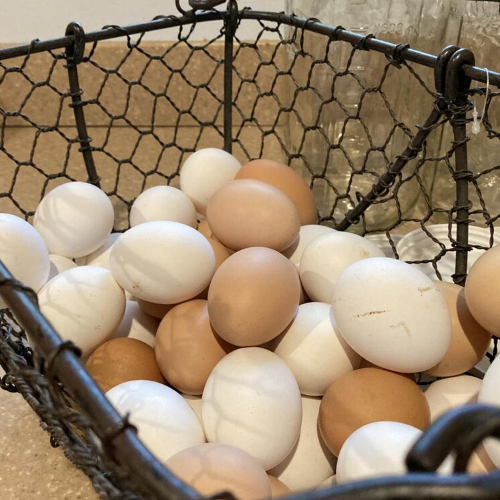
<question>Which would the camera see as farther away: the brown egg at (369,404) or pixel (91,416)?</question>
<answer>brown egg at (369,404)</answer>
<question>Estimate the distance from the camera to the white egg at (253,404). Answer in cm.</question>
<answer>41.3</answer>
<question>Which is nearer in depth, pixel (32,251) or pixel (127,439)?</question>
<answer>pixel (127,439)</answer>
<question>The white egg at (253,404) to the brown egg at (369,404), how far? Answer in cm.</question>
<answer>5.3</answer>
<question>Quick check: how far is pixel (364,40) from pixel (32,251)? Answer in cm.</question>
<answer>21.2</answer>
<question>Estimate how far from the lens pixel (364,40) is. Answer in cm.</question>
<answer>49.2</answer>
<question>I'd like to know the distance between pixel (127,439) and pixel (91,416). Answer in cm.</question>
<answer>1.5</answer>
